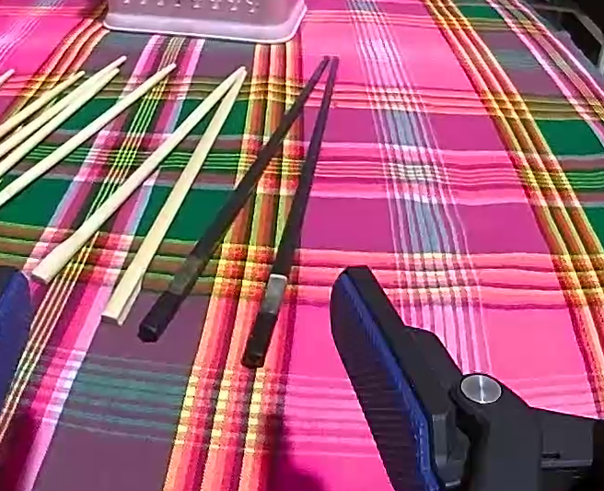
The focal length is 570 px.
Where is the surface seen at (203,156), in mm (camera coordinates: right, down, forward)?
(-47, -42, 265)

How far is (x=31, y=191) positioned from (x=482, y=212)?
0.207 meters

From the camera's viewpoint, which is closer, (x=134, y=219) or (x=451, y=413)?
(x=451, y=413)

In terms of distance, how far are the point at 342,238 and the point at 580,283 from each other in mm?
106

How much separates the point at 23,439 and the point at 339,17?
37.2 centimetres

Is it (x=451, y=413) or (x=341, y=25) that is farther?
(x=341, y=25)

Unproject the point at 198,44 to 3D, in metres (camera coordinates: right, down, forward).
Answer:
(-0.069, -0.137, 0.368)

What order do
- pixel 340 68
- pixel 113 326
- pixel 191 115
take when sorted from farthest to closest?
1. pixel 340 68
2. pixel 191 115
3. pixel 113 326

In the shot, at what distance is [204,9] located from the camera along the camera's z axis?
36.7 cm

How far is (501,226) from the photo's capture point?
246 mm

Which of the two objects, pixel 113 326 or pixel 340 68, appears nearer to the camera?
pixel 113 326

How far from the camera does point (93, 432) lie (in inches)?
6.29

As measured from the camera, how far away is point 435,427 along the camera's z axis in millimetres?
80

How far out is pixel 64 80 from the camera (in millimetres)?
320

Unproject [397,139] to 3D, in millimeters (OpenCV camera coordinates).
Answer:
(51, -53, 292)

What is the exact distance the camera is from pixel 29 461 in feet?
0.488

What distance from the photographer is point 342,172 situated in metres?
0.268

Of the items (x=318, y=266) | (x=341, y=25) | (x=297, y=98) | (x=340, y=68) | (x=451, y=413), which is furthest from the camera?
(x=341, y=25)

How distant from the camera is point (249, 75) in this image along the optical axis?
1.095 feet

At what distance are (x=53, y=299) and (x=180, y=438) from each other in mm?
75

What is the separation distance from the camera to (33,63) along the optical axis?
33.7 cm

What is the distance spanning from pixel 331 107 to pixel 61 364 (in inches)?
8.07

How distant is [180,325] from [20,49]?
27.7 cm
